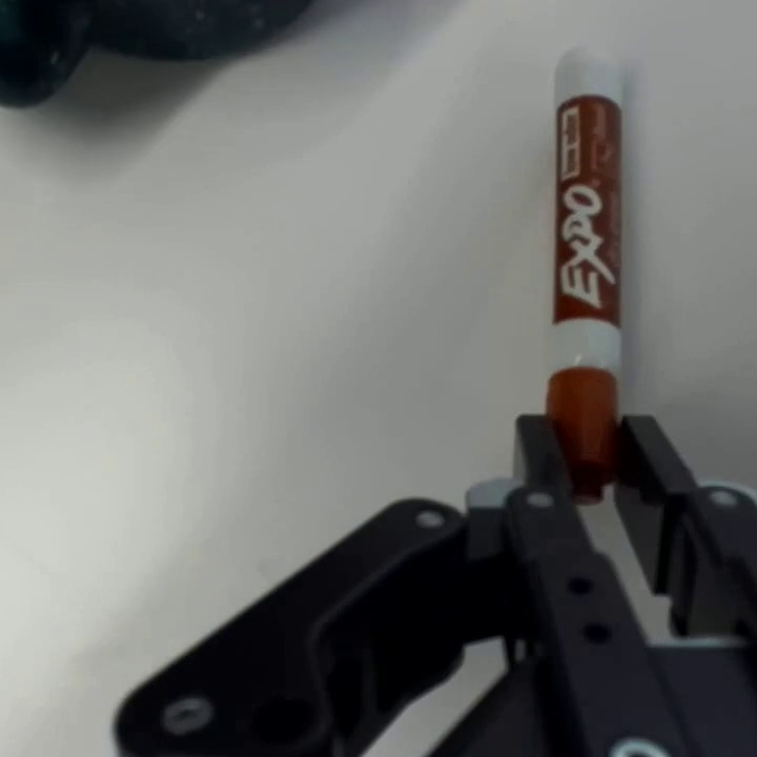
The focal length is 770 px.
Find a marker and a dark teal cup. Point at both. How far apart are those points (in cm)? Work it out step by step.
Marker: pixel (589, 82), depth ≈ 19.9 cm
Dark teal cup: pixel (4, 61), depth ≈ 18.1 cm
Offset across the image ≈ 14.0 cm
Depth offset = 19.9 - 18.1 = 1.8 cm
Total distance = √(offset across the image² + depth offset²) = √(14.0² + 1.8²) = 14.1 cm
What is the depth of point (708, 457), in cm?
20.5
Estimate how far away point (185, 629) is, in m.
0.186
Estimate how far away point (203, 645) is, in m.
0.093
